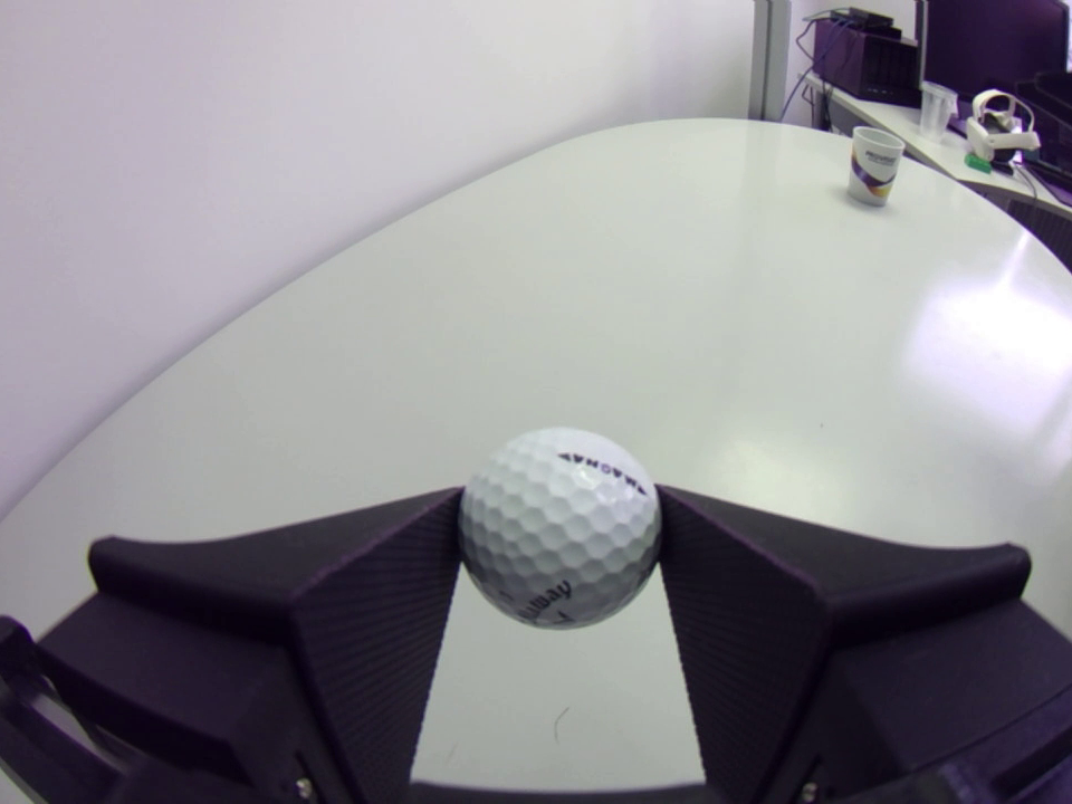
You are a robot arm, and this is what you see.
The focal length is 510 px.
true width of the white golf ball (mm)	49
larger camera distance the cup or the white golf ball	cup
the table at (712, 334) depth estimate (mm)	443
